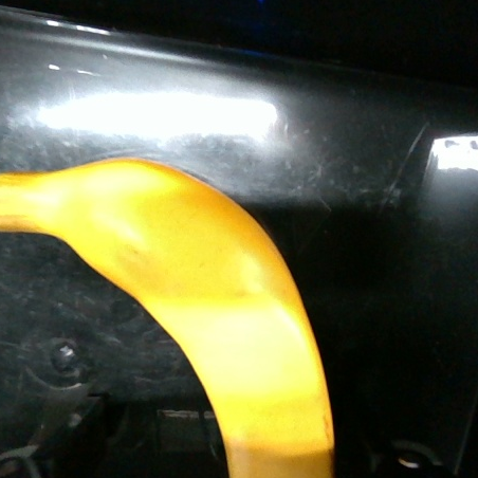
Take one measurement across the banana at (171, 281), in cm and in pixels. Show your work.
Physical span ~ 10.3 cm
Endpoints: (68, 169), (333, 457)
Apparent span = sqrt((333 - 68)**2 + (457 - 169)**2) = 391 px
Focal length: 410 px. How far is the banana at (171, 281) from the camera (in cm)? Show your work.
Distance from the camera = focal length * physical span / apparent span = 410 * 10.3 / 391 = 10.8 cm
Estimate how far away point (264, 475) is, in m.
0.105
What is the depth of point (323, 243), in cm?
13.9
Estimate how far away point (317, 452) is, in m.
0.103
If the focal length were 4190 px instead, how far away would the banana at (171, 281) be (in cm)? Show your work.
Distance from the camera = focal length * physical span / apparent span = 4190 * 10.3 / 391 = 110.4 cm
